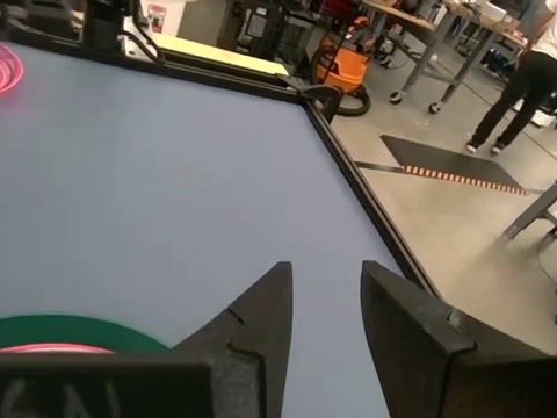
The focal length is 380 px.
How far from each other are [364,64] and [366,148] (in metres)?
0.80

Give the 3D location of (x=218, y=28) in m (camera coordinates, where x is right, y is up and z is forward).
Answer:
(-0.468, 1.416, 2.945)

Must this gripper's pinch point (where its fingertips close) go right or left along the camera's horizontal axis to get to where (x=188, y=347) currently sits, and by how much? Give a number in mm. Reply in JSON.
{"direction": "left", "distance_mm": 28}

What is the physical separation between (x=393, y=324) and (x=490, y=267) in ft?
7.56

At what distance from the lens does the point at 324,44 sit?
2.79 metres

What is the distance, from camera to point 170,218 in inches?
15.72

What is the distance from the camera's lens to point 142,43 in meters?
0.60

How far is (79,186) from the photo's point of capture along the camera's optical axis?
38.4 centimetres

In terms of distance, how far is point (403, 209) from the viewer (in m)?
2.12

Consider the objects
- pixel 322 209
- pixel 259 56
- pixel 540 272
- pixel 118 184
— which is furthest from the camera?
pixel 259 56

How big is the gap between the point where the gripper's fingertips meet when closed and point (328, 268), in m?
0.33

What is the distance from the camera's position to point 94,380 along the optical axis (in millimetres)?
35

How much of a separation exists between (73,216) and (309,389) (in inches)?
10.49

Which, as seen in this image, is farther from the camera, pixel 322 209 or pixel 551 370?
pixel 322 209

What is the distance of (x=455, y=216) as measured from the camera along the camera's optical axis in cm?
228.6

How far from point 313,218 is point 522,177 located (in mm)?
3346

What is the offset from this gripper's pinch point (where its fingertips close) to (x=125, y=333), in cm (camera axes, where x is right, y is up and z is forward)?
(-12.5, -7.2, 16.6)

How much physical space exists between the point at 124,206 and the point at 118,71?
0.28 meters

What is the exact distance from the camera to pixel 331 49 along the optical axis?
2.74 m

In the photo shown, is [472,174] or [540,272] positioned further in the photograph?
[472,174]

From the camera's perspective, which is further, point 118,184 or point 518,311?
point 518,311

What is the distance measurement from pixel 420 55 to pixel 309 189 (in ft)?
10.94

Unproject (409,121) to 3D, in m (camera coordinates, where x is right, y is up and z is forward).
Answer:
(1.087, 0.729, 3.088)

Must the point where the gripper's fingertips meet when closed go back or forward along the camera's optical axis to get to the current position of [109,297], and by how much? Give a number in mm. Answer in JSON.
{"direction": "forward", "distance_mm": 204}

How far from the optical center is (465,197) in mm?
2516

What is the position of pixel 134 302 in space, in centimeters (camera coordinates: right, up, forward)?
(-12.1, -7.9, 31.7)

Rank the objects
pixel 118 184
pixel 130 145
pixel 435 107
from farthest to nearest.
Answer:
1. pixel 435 107
2. pixel 130 145
3. pixel 118 184
